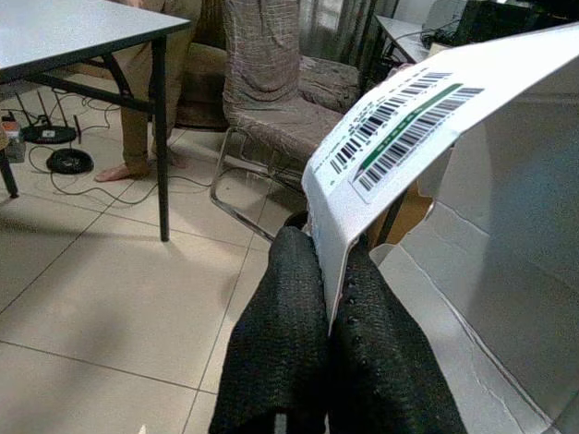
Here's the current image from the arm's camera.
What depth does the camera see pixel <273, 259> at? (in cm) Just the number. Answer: 8.1
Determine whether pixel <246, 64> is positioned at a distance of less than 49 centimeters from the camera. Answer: No
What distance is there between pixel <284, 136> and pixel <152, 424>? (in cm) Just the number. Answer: 80.4
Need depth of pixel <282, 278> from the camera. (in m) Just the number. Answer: 0.070
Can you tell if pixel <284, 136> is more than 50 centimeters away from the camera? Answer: Yes
